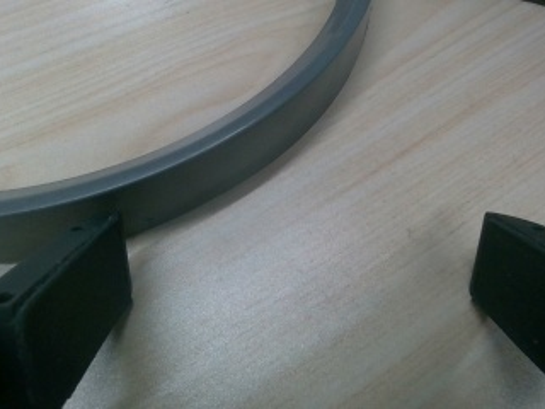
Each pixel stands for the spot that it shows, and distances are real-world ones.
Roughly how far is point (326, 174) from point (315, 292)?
37mm

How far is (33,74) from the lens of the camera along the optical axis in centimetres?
13.3

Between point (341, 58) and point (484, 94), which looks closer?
point (341, 58)

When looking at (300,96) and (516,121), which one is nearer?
(300,96)

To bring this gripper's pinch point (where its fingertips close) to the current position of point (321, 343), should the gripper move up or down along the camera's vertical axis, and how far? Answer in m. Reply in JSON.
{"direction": "down", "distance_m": 0.028}

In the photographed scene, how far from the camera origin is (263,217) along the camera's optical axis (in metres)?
0.109

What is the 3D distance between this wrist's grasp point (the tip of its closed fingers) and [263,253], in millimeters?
15

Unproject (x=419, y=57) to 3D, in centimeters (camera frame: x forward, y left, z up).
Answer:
(14.1, -5.6, 5.6)

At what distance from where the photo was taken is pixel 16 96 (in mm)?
128

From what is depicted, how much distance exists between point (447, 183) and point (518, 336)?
52 millimetres

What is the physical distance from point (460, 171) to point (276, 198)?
0.059 metres

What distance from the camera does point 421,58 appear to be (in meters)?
0.141

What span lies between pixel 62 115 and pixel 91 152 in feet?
0.067

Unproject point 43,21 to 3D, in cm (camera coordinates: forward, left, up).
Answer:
(14.6, 9.3, 7.4)

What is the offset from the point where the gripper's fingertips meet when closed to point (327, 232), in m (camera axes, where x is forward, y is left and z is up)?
(-0.006, -0.009, -0.001)

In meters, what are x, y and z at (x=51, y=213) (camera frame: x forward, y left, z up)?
(0.079, 0.048, -0.002)

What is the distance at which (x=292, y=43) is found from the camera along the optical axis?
14.3 cm

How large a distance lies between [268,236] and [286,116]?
35mm

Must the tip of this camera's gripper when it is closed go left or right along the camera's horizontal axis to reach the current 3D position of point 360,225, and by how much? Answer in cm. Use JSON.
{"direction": "right", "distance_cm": 1.8}

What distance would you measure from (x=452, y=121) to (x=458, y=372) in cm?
8.0

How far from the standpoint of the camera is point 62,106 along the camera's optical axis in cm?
12.6

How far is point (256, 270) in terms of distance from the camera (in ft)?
0.335

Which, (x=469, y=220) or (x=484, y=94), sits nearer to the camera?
(x=469, y=220)

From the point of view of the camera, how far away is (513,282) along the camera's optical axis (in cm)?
7.7

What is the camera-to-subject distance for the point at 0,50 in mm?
138
